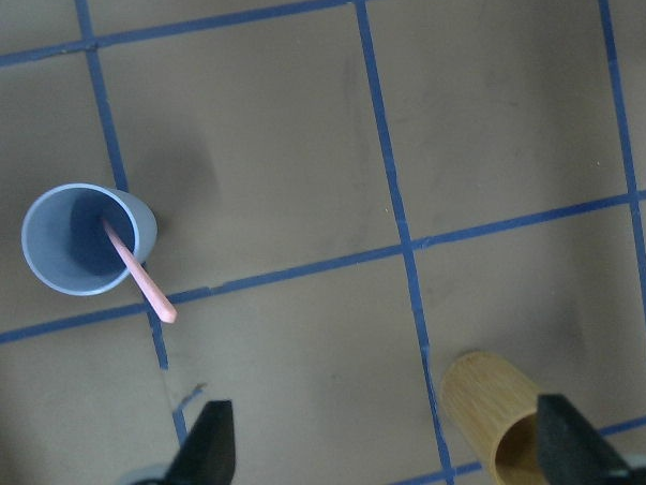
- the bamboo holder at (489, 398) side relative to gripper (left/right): right
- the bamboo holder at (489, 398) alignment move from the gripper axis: 10.4 cm to the right; 10.3 cm down
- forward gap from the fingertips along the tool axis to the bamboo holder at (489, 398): 23.5 cm
